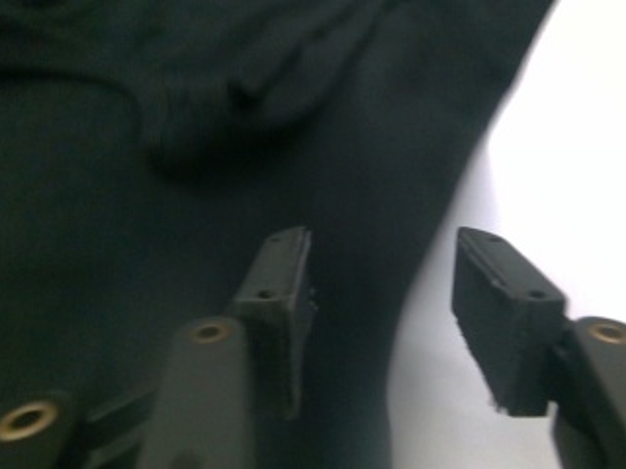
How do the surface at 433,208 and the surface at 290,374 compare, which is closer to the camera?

surface at 290,374

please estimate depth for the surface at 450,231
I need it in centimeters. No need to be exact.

17

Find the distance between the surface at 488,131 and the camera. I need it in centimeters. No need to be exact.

19

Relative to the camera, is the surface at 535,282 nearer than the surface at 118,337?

Yes

